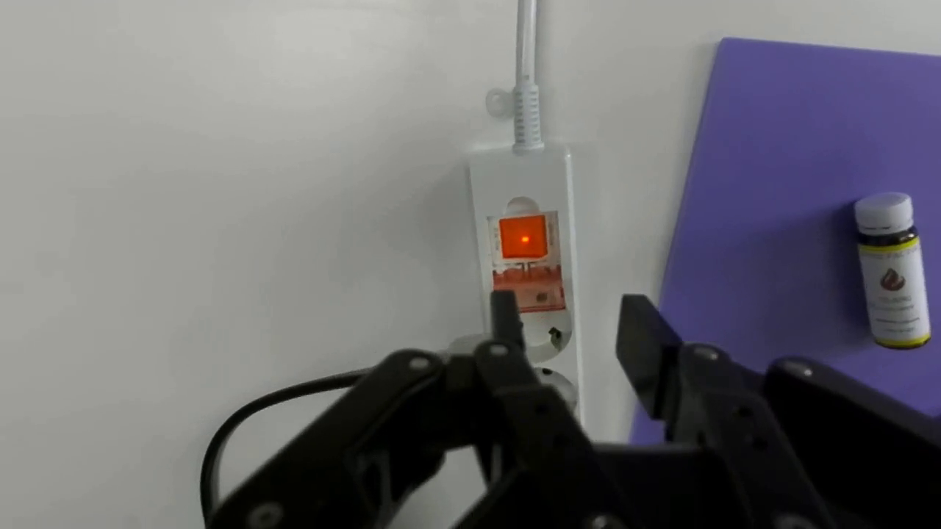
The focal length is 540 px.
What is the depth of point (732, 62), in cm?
25.9
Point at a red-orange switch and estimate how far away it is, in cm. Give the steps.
Location: (524, 245)
Opposite edges: (501, 240), (545, 236)
Apparent span = √((545 − 501)² + (240 − 236)²) = 44 px
Physical span ≈ 2.1 cm
Depth = focal length × physical span ÷ apparent span = 540 × 2.1 ÷ 44 = 25.8 cm
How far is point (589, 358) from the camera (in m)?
0.317
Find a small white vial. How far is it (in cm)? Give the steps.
Location: (890, 243)
Opposite edges: (882, 194), (902, 348)
Apparent span = √((902 − 882)² + (348 − 194)²) = 155 px
Physical span ≈ 8.0 cm
Depth = focal length × physical span ÷ apparent span = 540 × 8.0 ÷ 155 = 27.9 cm
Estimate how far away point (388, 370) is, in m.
0.116
